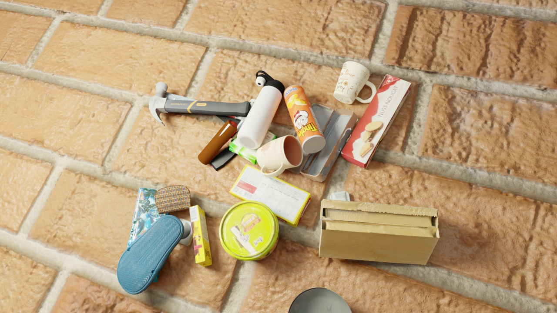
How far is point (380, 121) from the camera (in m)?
1.053
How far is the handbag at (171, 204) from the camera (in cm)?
105.4
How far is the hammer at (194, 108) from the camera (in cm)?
120.6
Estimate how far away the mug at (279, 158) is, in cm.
103.6
